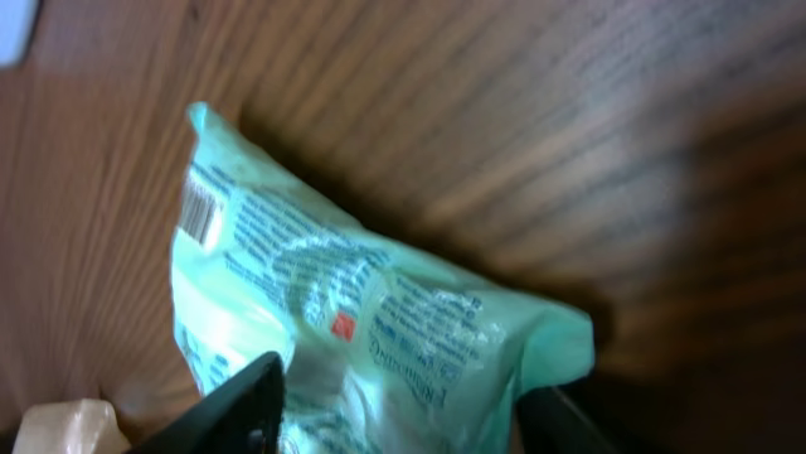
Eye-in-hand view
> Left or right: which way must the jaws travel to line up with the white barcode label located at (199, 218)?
left
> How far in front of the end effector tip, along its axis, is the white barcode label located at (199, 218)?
1.3 inches
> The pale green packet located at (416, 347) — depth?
3.3 inches
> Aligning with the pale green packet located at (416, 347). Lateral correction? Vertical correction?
right by 0.1 inches, up by 0.5 inches
